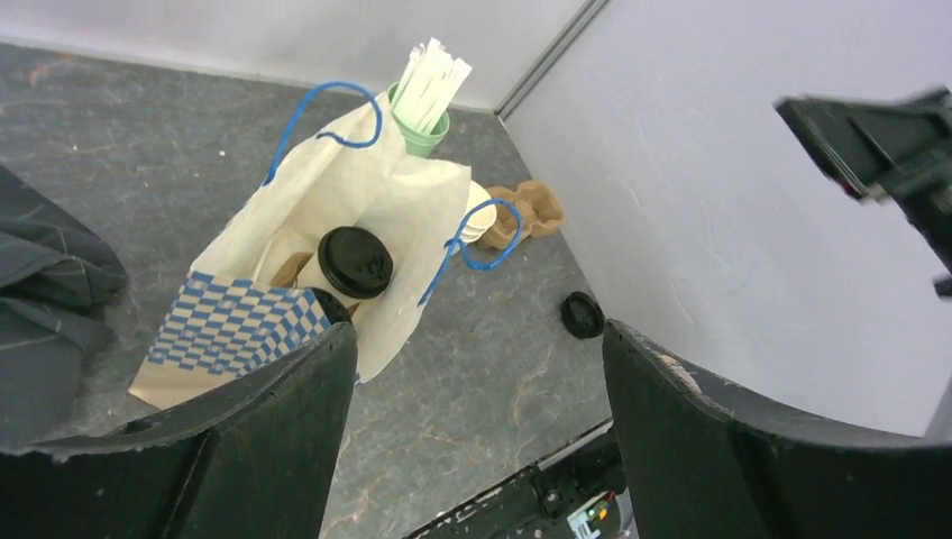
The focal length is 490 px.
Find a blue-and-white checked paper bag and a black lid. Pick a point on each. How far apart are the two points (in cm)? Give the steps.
Blue-and-white checked paper bag: pixel (345, 182), depth: about 53.3 cm
Black lid: pixel (355, 258), depth: about 53.6 cm
Difference in the image plane: about 8.5 cm
Depth difference = 53.6 - 53.3 = 0.3 cm
Distance = sqrt(difference in the image plane^2 + depth difference^2) = sqrt(8.5^2 + 0.3^2) = 8.5 cm
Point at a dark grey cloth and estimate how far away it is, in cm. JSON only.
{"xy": [61, 268], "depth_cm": 39.7}
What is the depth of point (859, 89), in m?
0.693
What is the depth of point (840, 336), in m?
0.743
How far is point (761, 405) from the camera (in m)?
0.082
